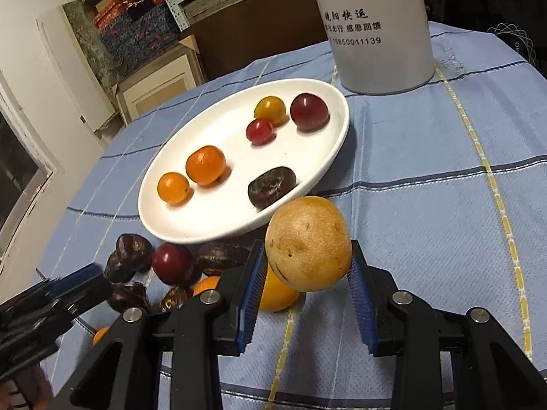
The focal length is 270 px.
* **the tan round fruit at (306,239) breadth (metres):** 0.035
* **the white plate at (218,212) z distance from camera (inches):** 9.6
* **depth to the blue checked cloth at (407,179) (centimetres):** 21.0
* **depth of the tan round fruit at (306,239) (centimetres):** 10.1
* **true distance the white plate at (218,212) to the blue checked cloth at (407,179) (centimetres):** 17.6
